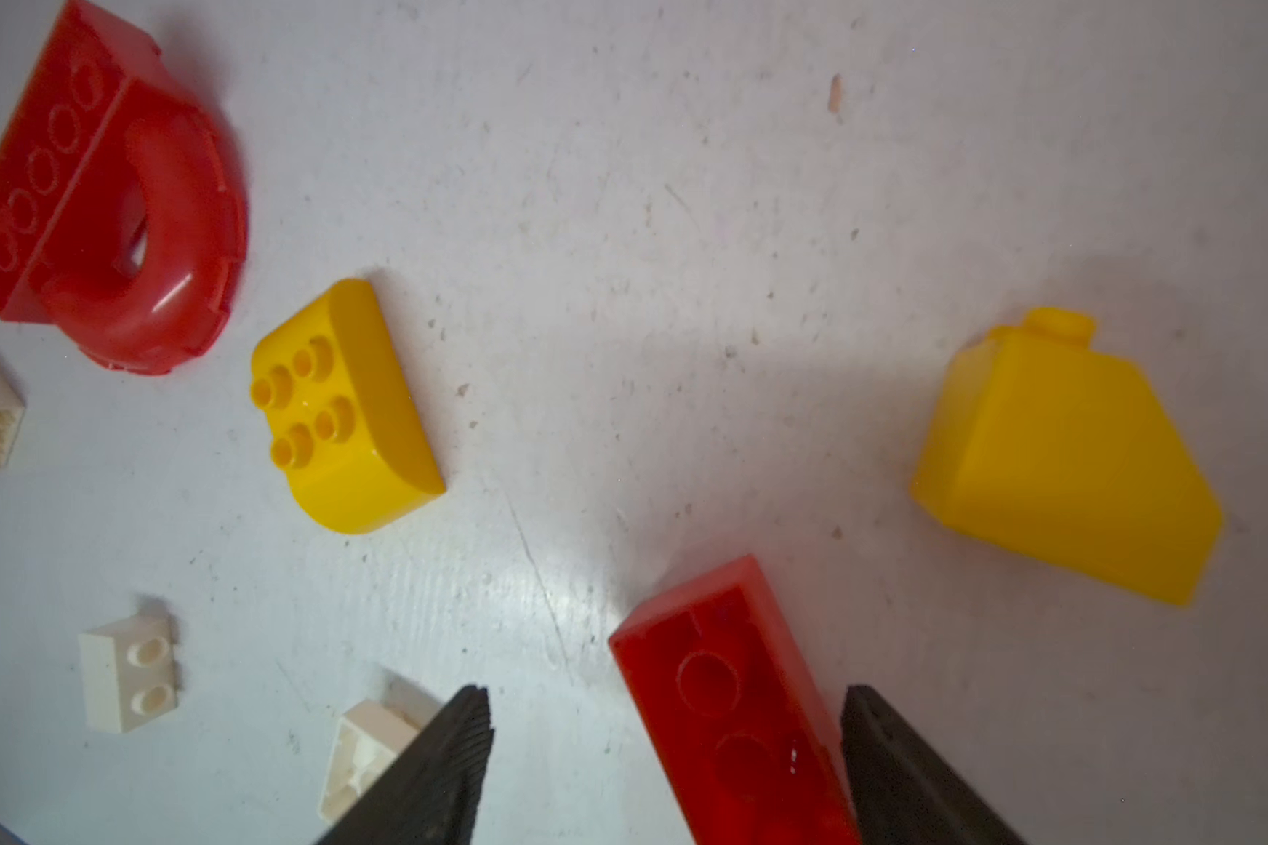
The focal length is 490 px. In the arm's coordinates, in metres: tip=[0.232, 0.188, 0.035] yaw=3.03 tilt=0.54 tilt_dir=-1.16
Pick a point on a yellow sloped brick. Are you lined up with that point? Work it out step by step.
Yellow sloped brick: pixel (1061, 460)
Where the gripper would land: (673, 700)
Offset right in the picture ~ 0.063 m
Offset up in the picture ~ 0.047 m
Picture right, in the arm's axes = (cos(yaw), sin(yaw)) = (cos(3.03), sin(3.03)) = (-0.994, 0.111)
Picture up, in the arm's axes = (-sin(yaw), cos(yaw)) = (-0.111, -0.994)
Move = offset right * picture right + offset up * picture up = 0.063 * (-0.994, 0.111) + 0.047 * (-0.111, -0.994) = (-0.068, -0.040) m
New position = tip + move = (0.232, 0.188) + (-0.068, -0.040) = (0.164, 0.148) m
Distance to move = sqrt((-0.068)**2 + (-0.040)**2) = 0.079 m
Lined up (within 0.02 m)? 0.079 >= 0.02, so no
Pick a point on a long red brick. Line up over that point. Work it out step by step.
Long red brick: pixel (736, 718)
Where the gripper would land: (673, 700)
Offset right in the picture ~ 0.013 m
Offset up in the picture ~ -0.003 m
Picture right, in the arm's axes = (cos(yaw), sin(yaw)) = (cos(3.03), sin(3.03)) = (-0.994, 0.111)
Picture up, in the arm's axes = (-sin(yaw), cos(yaw)) = (-0.111, -0.994)
Move = offset right * picture right + offset up * picture up = 0.013 * (-0.994, 0.111) + (-0.003) * (-0.111, -0.994) = (-0.013, 0.004) m
New position = tip + move = (0.232, 0.188) + (-0.013, 0.004) = (0.219, 0.192) m
Distance to move = sqrt((-0.013)**2 + 0.004**2) = 0.014 m
Lined up to begin with (within 0.02 m)? 0.014 < 0.02, so yes
